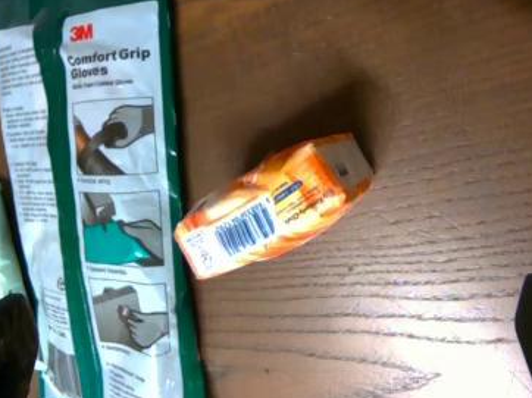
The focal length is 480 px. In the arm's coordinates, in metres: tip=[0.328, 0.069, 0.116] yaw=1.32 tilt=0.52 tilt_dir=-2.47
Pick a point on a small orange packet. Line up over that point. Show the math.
Small orange packet: pixel (284, 203)
Going straight down, the gripper lands at: (385, 200)
Error right in the image ≈ -0.026 m
Error up in the image ≈ 0.007 m
Image right, in the arm's axes = (cos(yaw), sin(yaw)) = (cos(1.32), sin(1.32)) = (0.248, 0.969)
Image up, in the arm's axes = (-sin(yaw), cos(yaw)) = (-0.969, 0.248)
Move = error right × image right + error up × image up = -0.026 × (0.248, 0.969) + 0.007 × (-0.969, 0.248) = (-0.013, -0.023) m
New position = tip + move = (0.328, 0.069) + (-0.013, -0.023) = (0.315, 0.046) m
Length of the move = √((-0.013)² + (-0.023)²) = 0.026 m
Lined up before moving (within 0.02 m)? 0.026 ≥ 0.02, so no
